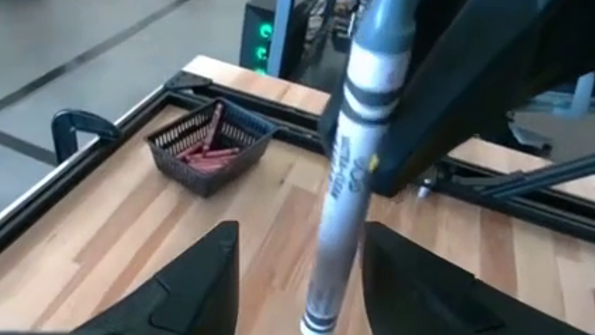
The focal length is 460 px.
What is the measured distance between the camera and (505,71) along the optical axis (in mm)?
84

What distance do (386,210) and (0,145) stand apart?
1.858m

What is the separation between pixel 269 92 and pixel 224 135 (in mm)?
168

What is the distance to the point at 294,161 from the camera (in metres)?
0.676

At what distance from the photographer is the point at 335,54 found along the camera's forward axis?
9.170ft

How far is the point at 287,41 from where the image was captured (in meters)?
1.879

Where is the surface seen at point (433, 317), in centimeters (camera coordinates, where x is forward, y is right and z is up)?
(7.2, 2.1, -2.3)

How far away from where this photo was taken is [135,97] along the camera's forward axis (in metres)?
2.317

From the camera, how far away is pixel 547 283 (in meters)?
0.574

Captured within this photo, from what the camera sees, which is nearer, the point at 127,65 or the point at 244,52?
the point at 244,52

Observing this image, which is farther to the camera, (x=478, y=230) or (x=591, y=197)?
(x=591, y=197)

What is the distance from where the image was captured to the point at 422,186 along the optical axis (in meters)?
0.667

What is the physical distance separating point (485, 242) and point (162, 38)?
271.9cm

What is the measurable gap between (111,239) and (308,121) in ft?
1.193

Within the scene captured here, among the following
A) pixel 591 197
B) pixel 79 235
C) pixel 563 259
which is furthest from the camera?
pixel 591 197

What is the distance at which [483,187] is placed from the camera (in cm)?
65.6

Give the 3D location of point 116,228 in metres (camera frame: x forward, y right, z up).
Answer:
(0.515, -0.211, -0.071)

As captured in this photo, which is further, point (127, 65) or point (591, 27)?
point (127, 65)

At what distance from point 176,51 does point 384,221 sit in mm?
2484

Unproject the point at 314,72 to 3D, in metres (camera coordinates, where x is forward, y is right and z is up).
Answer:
(2.586, 0.090, 0.536)

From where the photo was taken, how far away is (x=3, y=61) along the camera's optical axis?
2.390 metres

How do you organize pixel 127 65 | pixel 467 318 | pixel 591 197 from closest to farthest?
1. pixel 467 318
2. pixel 591 197
3. pixel 127 65

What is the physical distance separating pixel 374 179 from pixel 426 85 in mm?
18
